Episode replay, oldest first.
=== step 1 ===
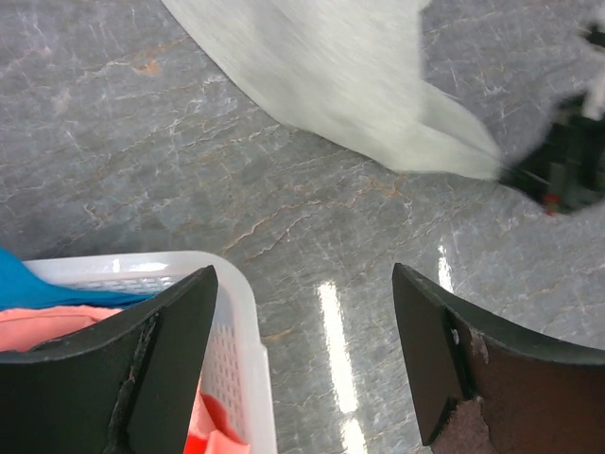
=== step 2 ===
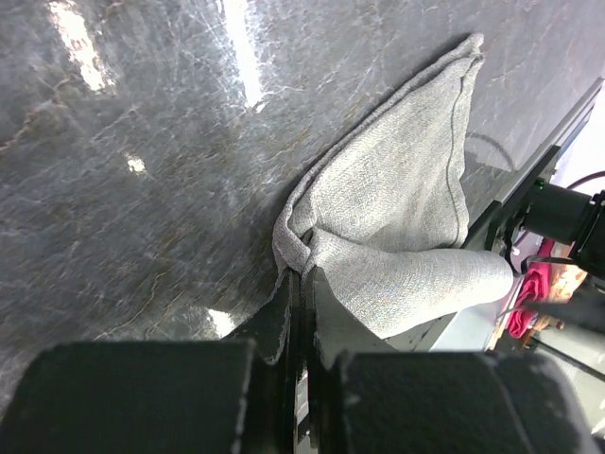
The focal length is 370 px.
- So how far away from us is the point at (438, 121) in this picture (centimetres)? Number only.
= 19.6
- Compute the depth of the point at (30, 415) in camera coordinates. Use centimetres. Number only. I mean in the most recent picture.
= 3.0
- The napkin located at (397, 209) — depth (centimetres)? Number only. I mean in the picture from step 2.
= 20.1
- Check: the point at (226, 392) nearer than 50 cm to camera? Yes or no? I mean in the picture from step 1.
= Yes.
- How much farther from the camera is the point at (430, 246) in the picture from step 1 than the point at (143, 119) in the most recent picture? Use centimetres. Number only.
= 29.2
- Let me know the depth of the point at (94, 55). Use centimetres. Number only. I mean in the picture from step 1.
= 32.1
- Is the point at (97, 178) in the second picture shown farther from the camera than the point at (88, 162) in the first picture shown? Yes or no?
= No.
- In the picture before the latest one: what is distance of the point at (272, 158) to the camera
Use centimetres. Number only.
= 35.0
